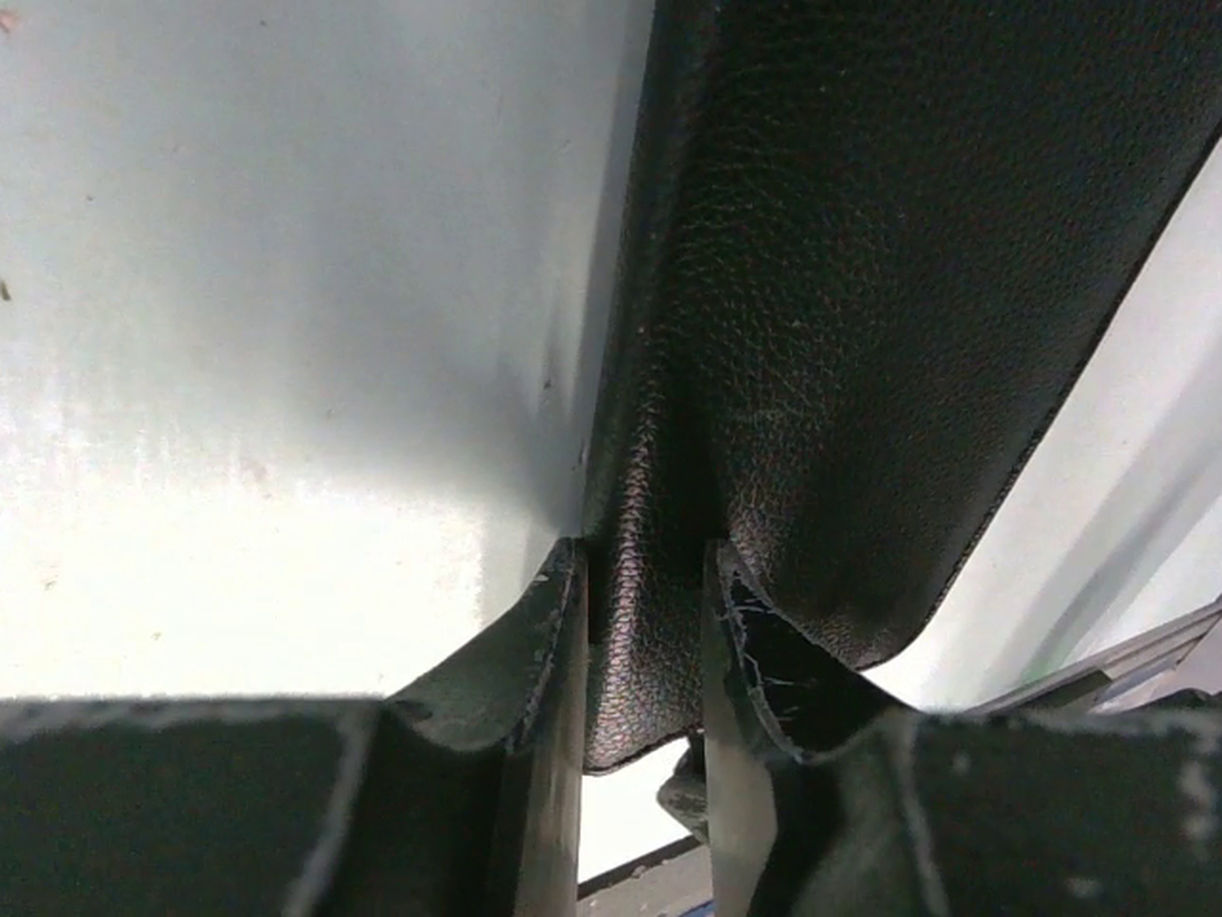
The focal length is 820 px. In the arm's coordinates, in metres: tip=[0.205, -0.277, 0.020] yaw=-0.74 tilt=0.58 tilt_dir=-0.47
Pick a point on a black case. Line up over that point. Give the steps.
Black case: at (877, 289)
Going straight down, the gripper lands at: (651, 564)
Gap right in the image ≈ 0.045 m
Gap up in the image ≈ 0.043 m
Image right, in the arm's axes = (cos(yaw), sin(yaw)) = (cos(-0.74), sin(-0.74)) = (0.738, -0.674)
Image up, in the arm's axes = (-sin(yaw), cos(yaw)) = (0.674, 0.738)
Move = gap right × image right + gap up × image up = 0.045 × (0.738, -0.674) + 0.043 × (0.674, 0.738) = (0.062, 0.001) m
Target = tip + move = (0.205, -0.277) + (0.062, 0.001) = (0.267, -0.276) m
Length of the move = √(0.062² + 0.001²) = 0.062 m
Lined up to begin with (within 0.02 m)? 0.062 ≥ 0.02, so no
